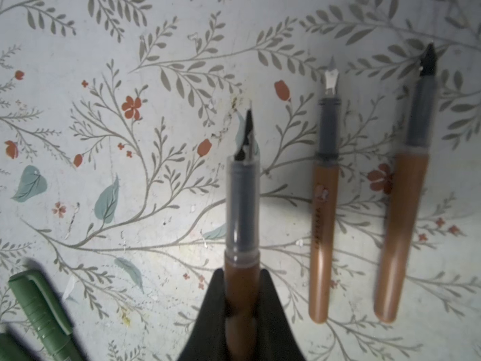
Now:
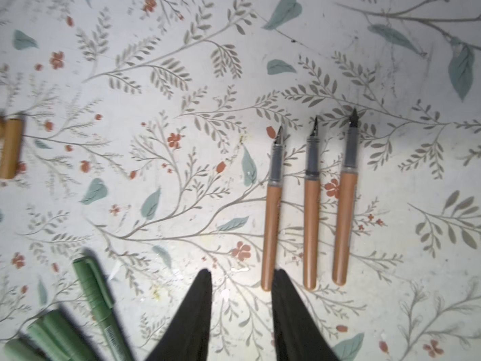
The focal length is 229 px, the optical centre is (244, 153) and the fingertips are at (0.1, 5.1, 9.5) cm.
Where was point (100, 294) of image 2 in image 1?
[52, 318]
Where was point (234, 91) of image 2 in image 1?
[220, 24]
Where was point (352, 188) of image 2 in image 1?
[419, 178]
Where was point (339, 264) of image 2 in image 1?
[387, 293]
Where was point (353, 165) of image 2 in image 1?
[422, 141]
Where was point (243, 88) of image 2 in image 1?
[236, 16]
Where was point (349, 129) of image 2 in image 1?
[419, 81]
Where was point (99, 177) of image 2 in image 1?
[33, 164]
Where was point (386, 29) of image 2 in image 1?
out of view
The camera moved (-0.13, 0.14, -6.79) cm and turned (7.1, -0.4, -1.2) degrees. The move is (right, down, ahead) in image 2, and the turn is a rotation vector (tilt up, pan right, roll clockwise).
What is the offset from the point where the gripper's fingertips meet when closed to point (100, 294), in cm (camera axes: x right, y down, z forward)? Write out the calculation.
In image 1: (52, 318)
Lens distortion: small
Corrected for the turn = (52, 318) rotated by (-7.1, 0.4, 1.2) degrees = (31, 360)
Shift in x = 31 - 100 = -69 px
Pixels from centre = 31 - 244 = -213 px
Depth = (focal length × move right - pixels from centre × move ahead) / shift = (229 × (-0.13) - (-213) × (-6.79)) / (-69) = (-29.77 - 1446.27) / (-69) = -1476.04 / (-69) = 21.4 cm
Right of the camera ≈ -13.5 cm
Down from the camera ≈ 12.3 cm
From the fingertips = (right, down, depth) - fingertips = (-13.5, 12.3, 21.4) - (0.1, 5.1, 9.5) = (-13.6, 7.2, 11.9) cm
Is that point where the fingertips would close? no
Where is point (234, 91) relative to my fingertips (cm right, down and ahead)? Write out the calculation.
In image 1: (220, 24)
Lens distortion: small
Corrected for the turn = (220, 24) rotated by (-7.1, 0.4, 1.2) degrees = (225, 59)
Shift in y = 59 - 91 = -32 px
Pixels from centre = 59 - 153 = -94 px
Depth = (focal length × move down - pixels from centre × move ahead) / shift = (229 × 0.14 - (-94) × (-6.79)) / (-32) = (32.06 - 638.26) / (-32) = -606.2 / (-32) = 18.9 cm
Right of the camera ≈ -0.9 cm
Down from the camera ≈ -4.7 cm
From the fingertips = (right, down, depth) - fingertips = (-0.9, -4.7, 18.9) - (0.1, 5.1, 9.5) = (-1.0, -9.8, 9.4) cm
Is that point where the fingertips would close? no
